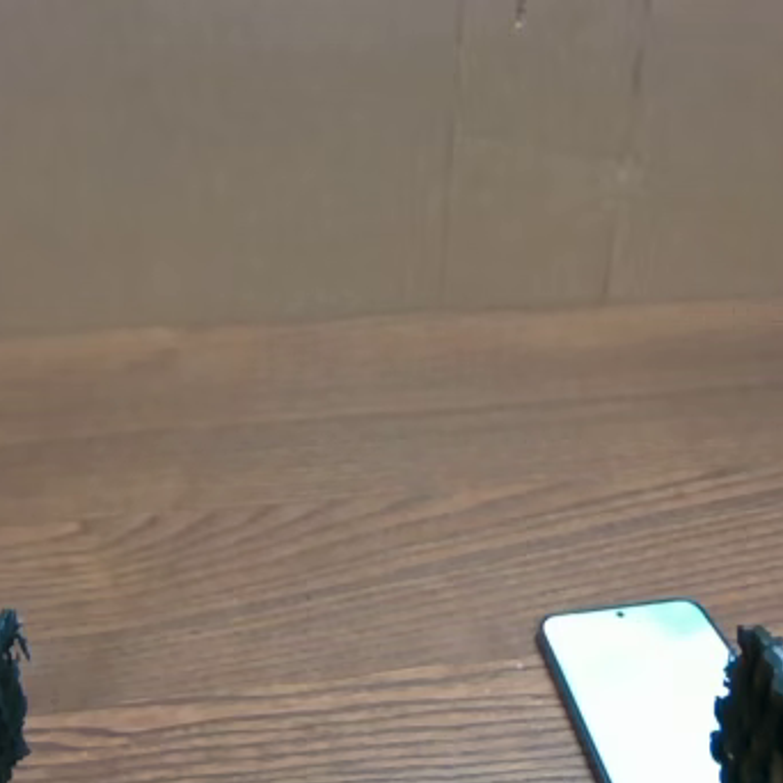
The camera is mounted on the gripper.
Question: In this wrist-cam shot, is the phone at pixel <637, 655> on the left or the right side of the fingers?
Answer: right

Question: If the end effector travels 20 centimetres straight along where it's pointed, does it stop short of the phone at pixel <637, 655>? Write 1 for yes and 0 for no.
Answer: 0

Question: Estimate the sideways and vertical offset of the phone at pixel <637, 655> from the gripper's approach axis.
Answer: 10.6 centimetres to the right, 15.4 centimetres down

